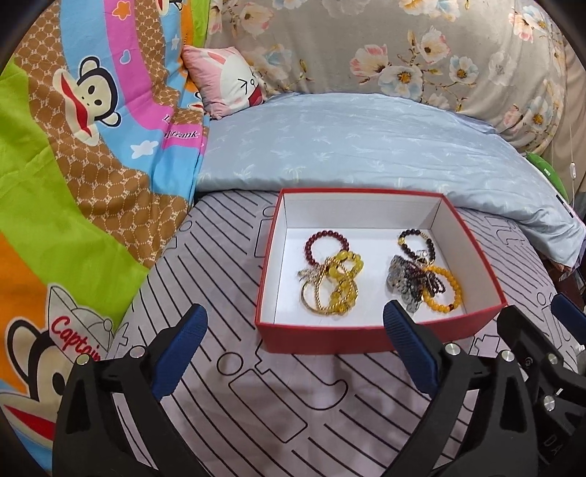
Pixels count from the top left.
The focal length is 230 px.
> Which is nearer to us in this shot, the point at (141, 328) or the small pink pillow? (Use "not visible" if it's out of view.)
the point at (141, 328)
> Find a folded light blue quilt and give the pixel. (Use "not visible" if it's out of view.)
(366, 147)
